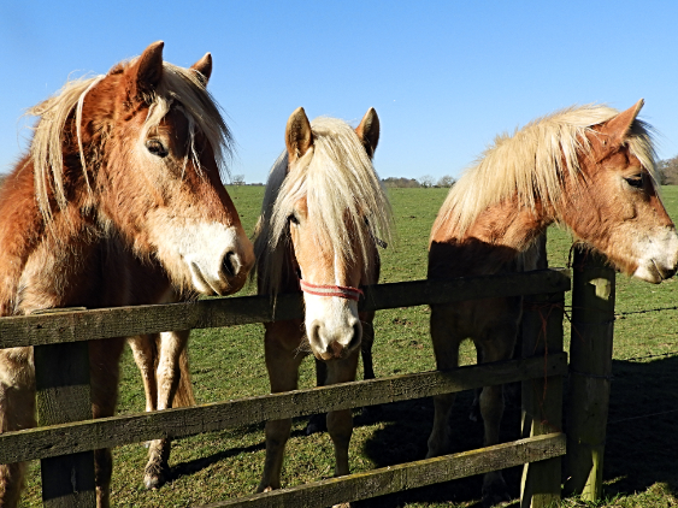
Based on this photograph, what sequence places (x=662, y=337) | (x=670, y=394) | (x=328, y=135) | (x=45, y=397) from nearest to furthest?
(x=45, y=397), (x=328, y=135), (x=670, y=394), (x=662, y=337)

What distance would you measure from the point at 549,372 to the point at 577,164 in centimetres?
127

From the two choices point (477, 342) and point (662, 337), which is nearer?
point (477, 342)

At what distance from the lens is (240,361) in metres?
6.77

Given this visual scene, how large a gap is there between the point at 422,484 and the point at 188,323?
1430 mm

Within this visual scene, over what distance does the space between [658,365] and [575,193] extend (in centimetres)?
421

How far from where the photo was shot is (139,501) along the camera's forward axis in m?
3.59

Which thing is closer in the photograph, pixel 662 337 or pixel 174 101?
pixel 174 101

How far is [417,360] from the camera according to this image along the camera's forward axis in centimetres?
669

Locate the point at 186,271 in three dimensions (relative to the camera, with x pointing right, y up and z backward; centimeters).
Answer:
(-62, -7, -212)

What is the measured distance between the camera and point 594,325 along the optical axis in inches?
124

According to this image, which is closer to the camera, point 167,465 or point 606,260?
point 606,260

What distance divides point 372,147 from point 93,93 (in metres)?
1.41

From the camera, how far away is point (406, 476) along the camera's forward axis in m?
2.56

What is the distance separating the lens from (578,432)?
131 inches

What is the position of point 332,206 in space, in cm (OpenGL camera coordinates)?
(-3, 22, -239)

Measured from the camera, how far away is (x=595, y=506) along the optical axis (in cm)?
332

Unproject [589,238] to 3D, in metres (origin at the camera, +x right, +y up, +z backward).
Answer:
(1.50, 0.09, -3.19)

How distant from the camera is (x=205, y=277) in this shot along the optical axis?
204cm

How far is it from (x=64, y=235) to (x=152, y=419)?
2.87 feet

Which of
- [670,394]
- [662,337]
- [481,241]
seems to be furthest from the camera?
[662,337]

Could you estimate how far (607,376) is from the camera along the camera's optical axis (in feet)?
10.7

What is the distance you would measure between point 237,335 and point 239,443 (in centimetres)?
375
